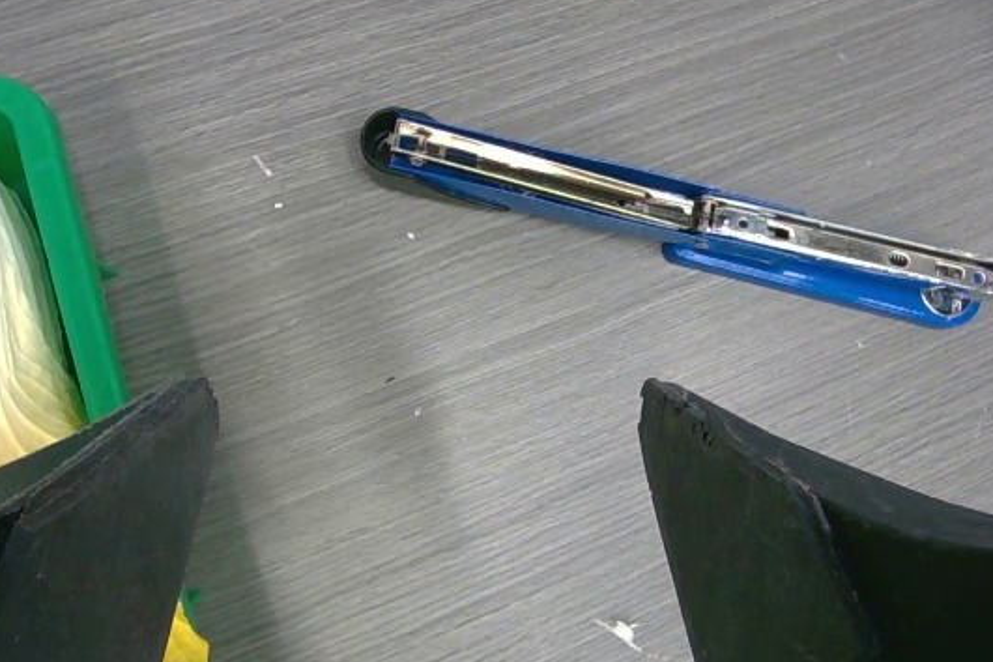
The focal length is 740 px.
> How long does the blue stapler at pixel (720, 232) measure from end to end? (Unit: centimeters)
27.8 centimeters.
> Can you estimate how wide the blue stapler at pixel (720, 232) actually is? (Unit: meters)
0.036 meters or so.
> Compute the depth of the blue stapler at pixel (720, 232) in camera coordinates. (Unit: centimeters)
It's about 29.7 centimeters away.
